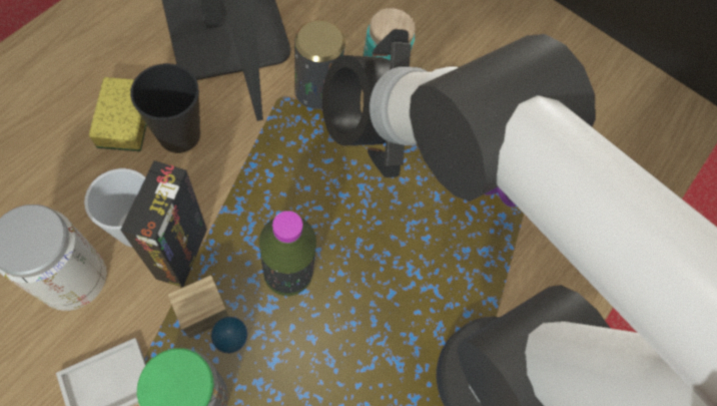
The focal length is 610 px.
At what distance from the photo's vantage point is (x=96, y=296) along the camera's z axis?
73.6 centimetres

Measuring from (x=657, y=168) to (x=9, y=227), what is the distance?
2.787 feet

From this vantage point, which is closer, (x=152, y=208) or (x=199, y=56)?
(x=152, y=208)

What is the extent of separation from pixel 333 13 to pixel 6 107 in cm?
49.5

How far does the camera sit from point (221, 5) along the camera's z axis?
92.4cm

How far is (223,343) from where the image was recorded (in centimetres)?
69.8

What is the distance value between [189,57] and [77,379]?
0.461 m

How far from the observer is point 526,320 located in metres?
0.591

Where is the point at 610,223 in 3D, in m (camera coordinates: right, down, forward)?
(0.164, 0.013, 0.399)

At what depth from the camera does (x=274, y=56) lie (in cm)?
89.6

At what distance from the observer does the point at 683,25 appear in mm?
893

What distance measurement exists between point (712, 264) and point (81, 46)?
2.786 ft

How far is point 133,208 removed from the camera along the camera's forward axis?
60.5 centimetres

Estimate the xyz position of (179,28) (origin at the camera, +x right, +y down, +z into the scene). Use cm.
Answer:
(-26.8, -26.1, 89.9)

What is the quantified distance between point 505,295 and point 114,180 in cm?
51.1

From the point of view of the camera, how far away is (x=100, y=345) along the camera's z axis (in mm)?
720

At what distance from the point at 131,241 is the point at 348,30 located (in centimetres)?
49.6

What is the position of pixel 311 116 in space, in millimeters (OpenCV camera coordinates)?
(-67, -125, 872)

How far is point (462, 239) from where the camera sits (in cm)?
82.0
